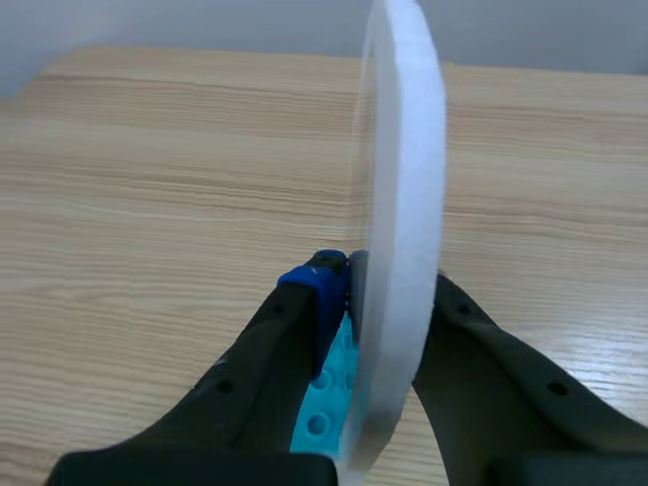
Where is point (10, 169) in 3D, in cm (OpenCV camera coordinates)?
(-24.8, -6.4, 30.8)

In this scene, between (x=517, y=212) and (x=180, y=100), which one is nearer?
(x=517, y=212)

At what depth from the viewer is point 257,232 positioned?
0.868 feet

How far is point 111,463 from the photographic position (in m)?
0.057

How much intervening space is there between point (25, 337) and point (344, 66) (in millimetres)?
350

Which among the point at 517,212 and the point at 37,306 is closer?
the point at 37,306

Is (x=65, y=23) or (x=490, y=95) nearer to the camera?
(x=490, y=95)

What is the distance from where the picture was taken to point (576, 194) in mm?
286

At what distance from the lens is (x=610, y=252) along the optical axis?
0.826 feet

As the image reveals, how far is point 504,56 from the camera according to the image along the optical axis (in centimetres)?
43.3

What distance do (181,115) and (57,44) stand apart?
0.762ft

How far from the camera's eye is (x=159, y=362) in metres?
0.210

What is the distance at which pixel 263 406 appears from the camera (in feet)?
0.277

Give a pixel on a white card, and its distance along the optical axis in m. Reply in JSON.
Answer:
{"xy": [405, 173], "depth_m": 0.073}

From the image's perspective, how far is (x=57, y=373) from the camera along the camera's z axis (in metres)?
0.206

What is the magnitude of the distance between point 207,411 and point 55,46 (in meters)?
0.537

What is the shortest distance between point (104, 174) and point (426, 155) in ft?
0.982

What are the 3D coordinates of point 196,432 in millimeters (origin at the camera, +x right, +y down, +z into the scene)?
(-23, 32, 71)
